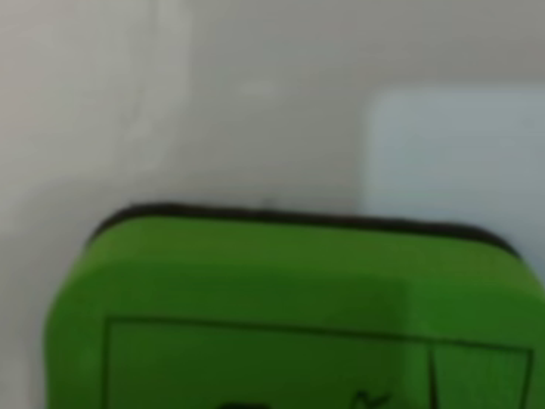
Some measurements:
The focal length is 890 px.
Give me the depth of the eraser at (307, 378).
9.4 centimetres.
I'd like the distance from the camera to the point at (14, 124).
11.0 centimetres.
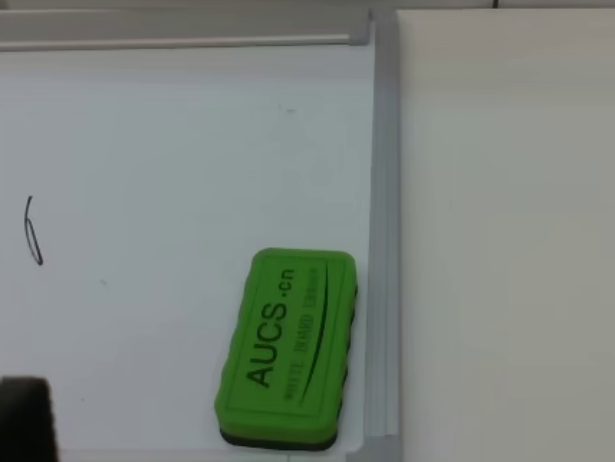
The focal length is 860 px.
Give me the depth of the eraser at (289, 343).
42.6 centimetres.
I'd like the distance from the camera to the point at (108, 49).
65.4 centimetres.
